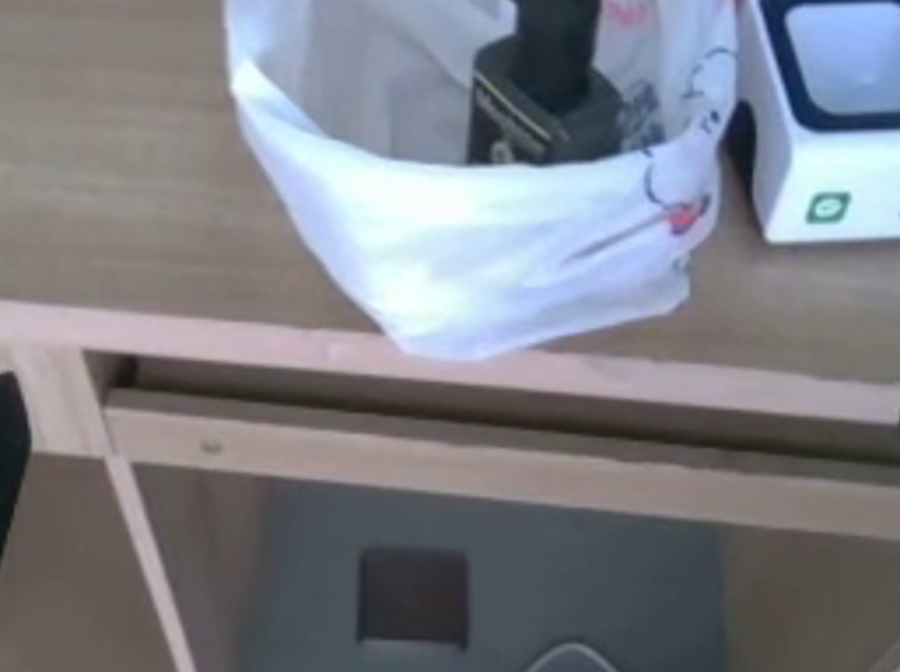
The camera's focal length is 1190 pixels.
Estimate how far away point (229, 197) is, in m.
0.555
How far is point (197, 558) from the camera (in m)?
0.906
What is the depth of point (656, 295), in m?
0.501
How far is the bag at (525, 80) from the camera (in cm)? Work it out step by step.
Actual size ≈ 20.5 cm
Edge pixels: (232, 80), (733, 80)
Apparent size = 733 − 232 = 501 px
Depth = focal length × actual size / apparent size = 1190 × 20.5 / 501 = 48.7 cm
